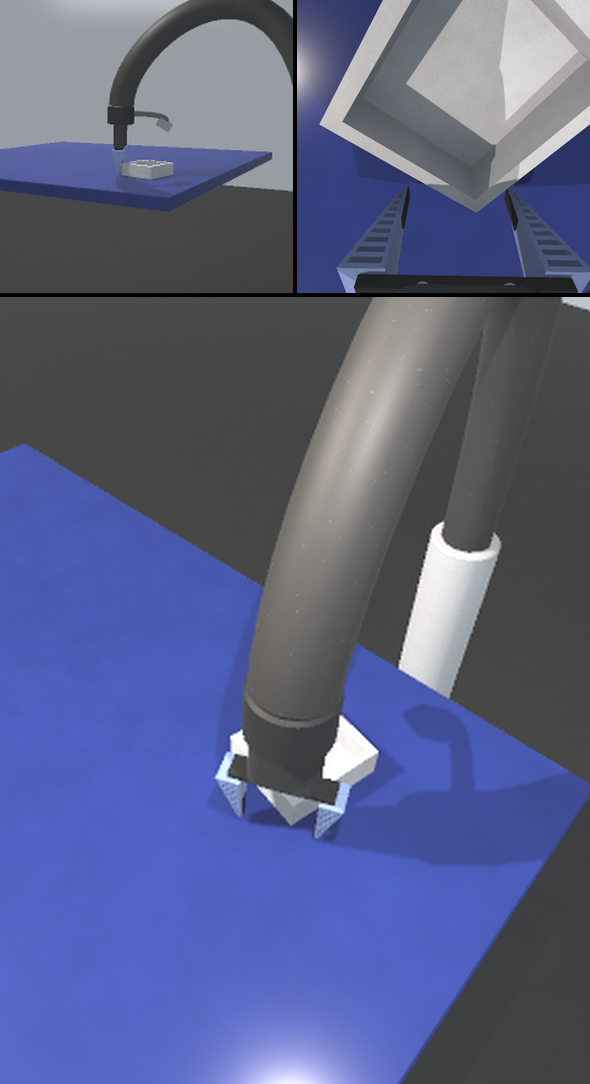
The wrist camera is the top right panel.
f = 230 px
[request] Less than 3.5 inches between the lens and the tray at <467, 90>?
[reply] no
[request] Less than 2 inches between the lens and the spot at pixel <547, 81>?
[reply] no
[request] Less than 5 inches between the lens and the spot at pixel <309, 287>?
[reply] no
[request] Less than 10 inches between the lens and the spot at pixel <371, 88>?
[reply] yes
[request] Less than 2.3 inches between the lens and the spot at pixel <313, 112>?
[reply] no
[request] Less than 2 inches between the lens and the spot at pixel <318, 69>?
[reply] no
